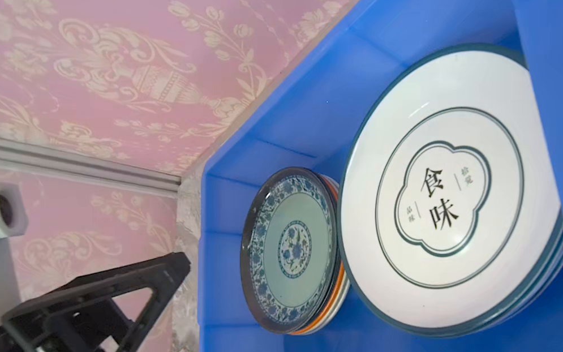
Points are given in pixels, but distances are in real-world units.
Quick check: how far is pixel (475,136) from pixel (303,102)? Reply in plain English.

Between pixel (475,136) and pixel (303,102), the distance is 14.3 cm.

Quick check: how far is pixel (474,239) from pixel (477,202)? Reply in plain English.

Between pixel (474,239) and pixel (477,202), the distance is 2.3 cm.

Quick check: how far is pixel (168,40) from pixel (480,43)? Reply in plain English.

Between pixel (168,40) and pixel (480,43), the distance is 40.5 cm.

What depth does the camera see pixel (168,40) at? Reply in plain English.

Along the camera's viewing axis, pixel (168,40) is 53.8 cm out.

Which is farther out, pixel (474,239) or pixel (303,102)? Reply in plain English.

In terms of distance to the camera, between pixel (474,239) and pixel (303,102) the larger belongs to pixel (303,102).

